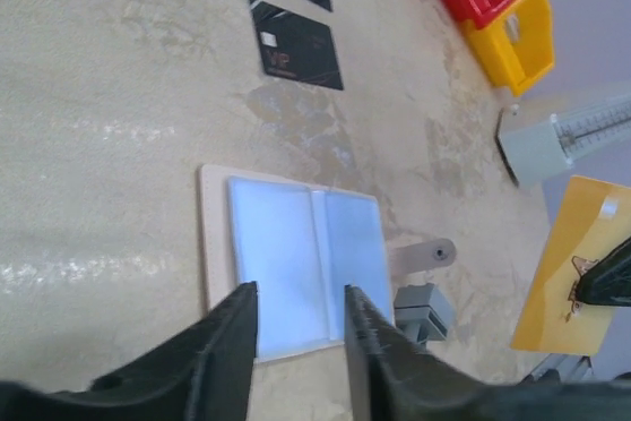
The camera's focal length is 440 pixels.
With a left-right mirroring error, which side of the gripper would the gold card at (x=599, y=214) show up on in the camera image, left or right?
=> left
To widen the gap between the gold card at (x=599, y=214) and the black card at (x=295, y=44), which way in the picture should the gold card at (x=599, y=214) be slid, right or left?
=> right
Should the photographer's focus distance for the black card at (x=295, y=44) be set farther or nearer compared with that for the gold card at (x=599, y=214)?
=> farther
